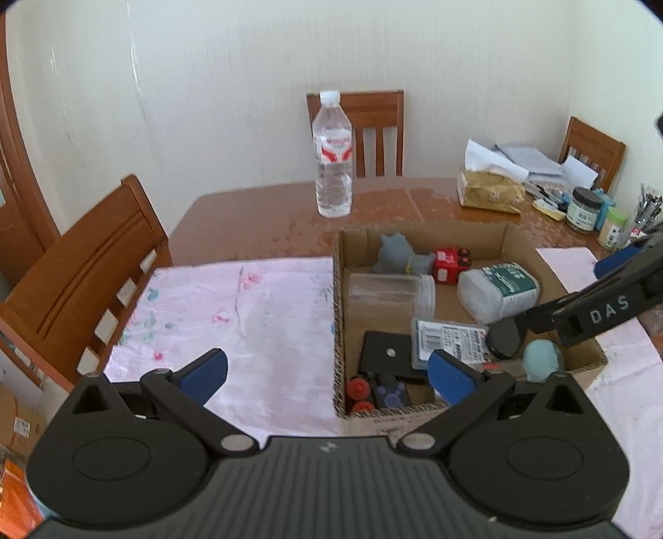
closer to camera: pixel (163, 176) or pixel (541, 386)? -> Pixel (541, 386).
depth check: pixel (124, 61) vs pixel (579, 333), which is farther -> Pixel (124, 61).
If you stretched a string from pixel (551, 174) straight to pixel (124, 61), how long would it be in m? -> 1.870 m.
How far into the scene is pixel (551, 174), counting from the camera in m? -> 0.953 m.
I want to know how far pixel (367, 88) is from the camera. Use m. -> 1.069 m.
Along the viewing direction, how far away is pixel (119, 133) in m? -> 1.085 m.
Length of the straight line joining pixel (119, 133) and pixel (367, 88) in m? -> 1.142 m.
